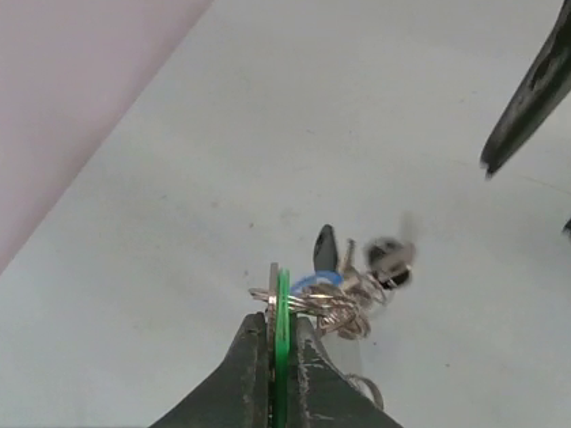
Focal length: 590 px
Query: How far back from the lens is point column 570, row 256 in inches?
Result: approx. 16.1 inches
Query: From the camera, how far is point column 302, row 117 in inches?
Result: approx. 22.4 inches
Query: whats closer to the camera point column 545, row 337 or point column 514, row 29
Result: point column 545, row 337
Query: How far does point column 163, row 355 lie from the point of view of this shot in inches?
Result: approx. 20.2 inches
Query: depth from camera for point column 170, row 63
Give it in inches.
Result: approx. 27.1 inches
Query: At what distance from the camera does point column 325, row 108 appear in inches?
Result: approx. 22.1 inches
